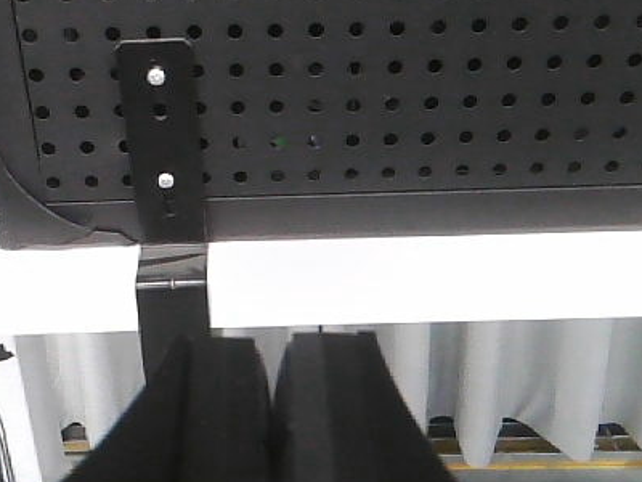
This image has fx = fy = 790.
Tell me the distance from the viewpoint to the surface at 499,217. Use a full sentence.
The depth of the surface at 499,217 is 0.368 meters.
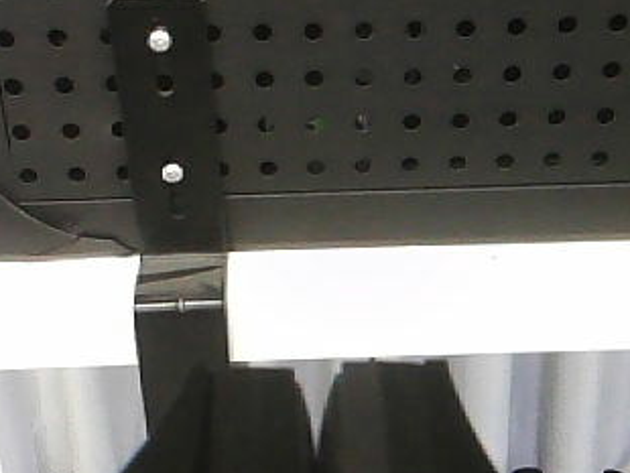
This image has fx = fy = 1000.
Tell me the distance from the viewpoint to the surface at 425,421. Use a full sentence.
The depth of the surface at 425,421 is 0.098 meters.
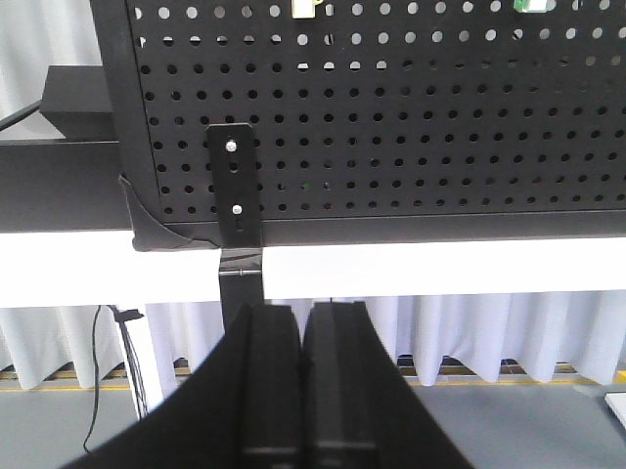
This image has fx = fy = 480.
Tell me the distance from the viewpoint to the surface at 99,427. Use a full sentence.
The depth of the surface at 99,427 is 1.200 meters.
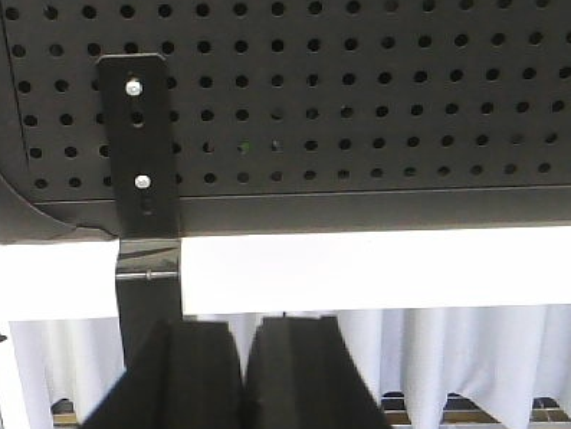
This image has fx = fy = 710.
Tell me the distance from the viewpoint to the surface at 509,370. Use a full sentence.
The depth of the surface at 509,370 is 1.305 meters.
